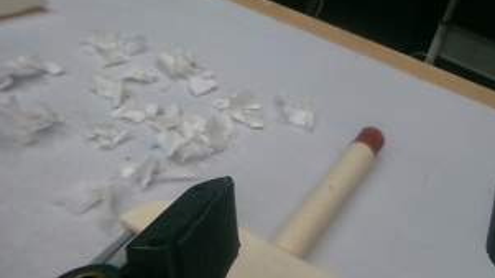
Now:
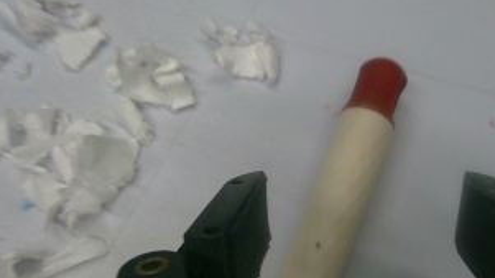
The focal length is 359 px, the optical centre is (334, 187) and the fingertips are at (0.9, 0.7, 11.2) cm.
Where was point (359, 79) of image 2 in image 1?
[360, 133]
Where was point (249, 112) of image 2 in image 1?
[294, 139]
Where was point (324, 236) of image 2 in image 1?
[334, 184]
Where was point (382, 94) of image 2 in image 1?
[372, 141]
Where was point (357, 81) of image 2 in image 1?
[359, 134]
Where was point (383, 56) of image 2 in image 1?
[375, 127]
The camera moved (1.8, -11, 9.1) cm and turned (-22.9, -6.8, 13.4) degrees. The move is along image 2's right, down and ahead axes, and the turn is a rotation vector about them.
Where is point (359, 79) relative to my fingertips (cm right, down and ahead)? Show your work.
In image 1: (360, 133)
Lens distortion: small
Without the rotation = (360, 133) rotated by (22.9, 6.8, -13.4) degrees = (377, -45)
Disparity in y = -45 - 79 = -124 px
Pixels from centre = -45 - 187 = -232 px
Depth = (focal length * move down - pixels from centre * move ahead) / disparity = (359 * (-11) - (-232) * 9.1) / (-124) = (-3949 - (-2111.2)) / (-124) = -1837.8 / (-124) = 14.8 cm
Right of the camera = (x - centre x) * depth / focal length = (359 - 334) * 14.8 / 359 = 1.0 cm
Down from the camera = (y - centre y) * depth / focal length = (79 - 187) * 14.8 / 359 = -4.5 cm
Offset = (right, down, depth) - fingertips = (1.0, -4.5, 14.8) - (0.9, 0.7, 11.2) = (0.1, -5.2, 3.6) cm
Between the fingers? no
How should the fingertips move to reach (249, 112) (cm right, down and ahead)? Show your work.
In image 1: (294, 139)
Lens distortion: small
Without the rotation = (294, 139) rotated by (22.9, 6.8, -13.4) degrees = (305, -14)
Disparity in y = -14 - 112 = -126 px
Pixels from centre = -14 - 187 = -201 px
Depth = (focal length * move down - pixels from centre * move ahead) / disparity = (359 * (-11) - (-201) * 9.1) / (-126) = (-3949 - (-1829.1)) / (-126) = -2119.9 / (-126) = 16.8 cm
Right of the camera = (x - centre x) * depth / focal length = (249 - 334) * 16.8 / 359 = -4.0 cm
Down from the camera = (y - centre y) * depth / focal length = (112 - 187) * 16.8 / 359 = -3.5 cm
Offset = (right, down, depth) - fingertips = (-4.0, -3.5, 16.8) - (0.9, 0.7, 11.2) = (-4.9, -4.2, 5.6) cm
Between the fingers? no
